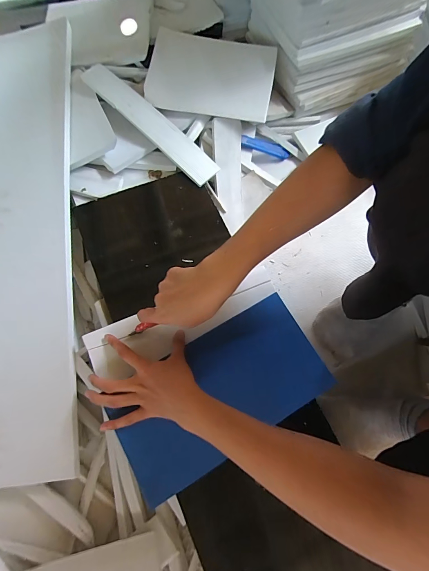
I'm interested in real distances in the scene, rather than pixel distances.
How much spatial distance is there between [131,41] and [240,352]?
0.621m

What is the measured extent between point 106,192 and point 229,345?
33.5 centimetres

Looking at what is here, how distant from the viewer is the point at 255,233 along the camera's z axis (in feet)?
0.986

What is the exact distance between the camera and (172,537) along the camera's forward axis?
39.0cm

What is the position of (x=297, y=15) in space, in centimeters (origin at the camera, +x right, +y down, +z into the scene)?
(13.3, -43.5, 48.0)

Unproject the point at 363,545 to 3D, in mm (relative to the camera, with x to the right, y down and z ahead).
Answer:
(100, 174, 199)

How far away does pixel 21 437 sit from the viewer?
1.383 feet

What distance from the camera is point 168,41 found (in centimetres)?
56.0

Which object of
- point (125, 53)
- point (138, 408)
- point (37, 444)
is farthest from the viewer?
point (125, 53)

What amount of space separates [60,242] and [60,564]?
45.2 centimetres

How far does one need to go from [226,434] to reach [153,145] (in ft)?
1.546

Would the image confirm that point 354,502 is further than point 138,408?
No

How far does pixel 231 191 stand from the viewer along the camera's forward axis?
0.546 metres

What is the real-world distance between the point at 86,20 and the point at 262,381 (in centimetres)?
74.6

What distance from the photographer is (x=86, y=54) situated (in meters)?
0.573

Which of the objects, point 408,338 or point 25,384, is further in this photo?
point 408,338

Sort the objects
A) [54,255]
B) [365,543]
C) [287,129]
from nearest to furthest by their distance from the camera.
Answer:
[365,543], [54,255], [287,129]

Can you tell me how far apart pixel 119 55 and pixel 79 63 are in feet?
0.250

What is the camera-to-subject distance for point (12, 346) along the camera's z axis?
1.512ft

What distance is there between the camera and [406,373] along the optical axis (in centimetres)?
49.4

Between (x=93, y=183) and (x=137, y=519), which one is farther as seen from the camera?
(x=93, y=183)

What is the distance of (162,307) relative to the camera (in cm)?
34.8

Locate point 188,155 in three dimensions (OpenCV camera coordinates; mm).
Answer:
(-45, -226, 517)
